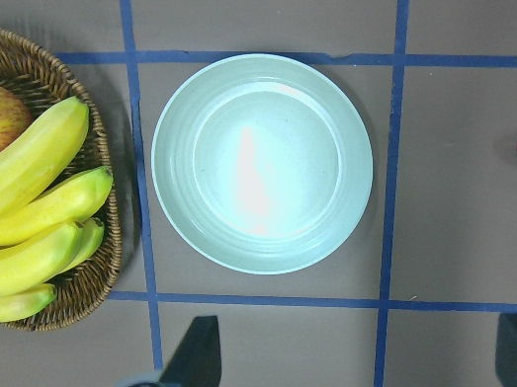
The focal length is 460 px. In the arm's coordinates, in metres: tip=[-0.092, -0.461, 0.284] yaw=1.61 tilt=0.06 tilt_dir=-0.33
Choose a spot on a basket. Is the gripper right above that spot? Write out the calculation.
Basket: at (36, 75)
Spot straight below the gripper: (349, 177)
Error right in the image ≈ -0.275 m
Error up in the image ≈ 0.095 m
Image right, in the arm's axes = (cos(yaw), sin(yaw)) = (cos(1.61), sin(1.61)) = (-0.039, 0.999)
Image up, in the arm's axes = (-sin(yaw), cos(yaw)) = (-0.999, -0.039)
Move = error right × image right + error up × image up = -0.275 × (-0.039, 0.999) + 0.095 × (-0.999, -0.039) = (-0.084, -0.278) m
Target = tip + move = (-0.092, -0.461) + (-0.084, -0.278) = (-0.176, -0.739) m
Distance to move = √((-0.084)² + (-0.278)²) = 0.290 m
Lined up (within 0.02 m)? 0.290 ≥ 0.02, so no
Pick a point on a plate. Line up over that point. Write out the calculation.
Plate: at (262, 164)
Spot straight below the gripper: (349, 177)
Error right in the image ≈ -0.081 m
Error up in the image ≈ 0.012 m
Image right, in the arm's axes = (cos(yaw), sin(yaw)) = (cos(1.61), sin(1.61)) = (-0.039, 0.999)
Image up, in the arm's axes = (-sin(yaw), cos(yaw)) = (-0.999, -0.039)
Move = error right × image right + error up × image up = -0.081 × (-0.039, 0.999) + 0.012 × (-0.999, -0.039) = (-0.009, -0.081) m
Target = tip + move = (-0.092, -0.461) + (-0.009, -0.081) = (-0.101, -0.542) m
Distance to move = √((-0.009)² + (-0.081)²) = 0.081 m
Lined up before moving (within 0.02 m)? 0.081 ≥ 0.02, so no
